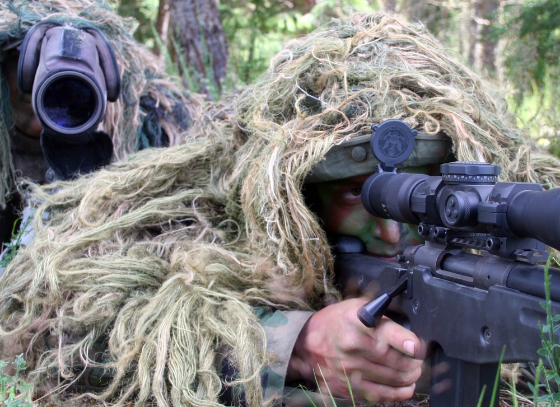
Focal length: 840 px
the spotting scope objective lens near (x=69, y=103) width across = 8.0 centimetres
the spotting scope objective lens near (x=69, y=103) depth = 97.7 centimetres
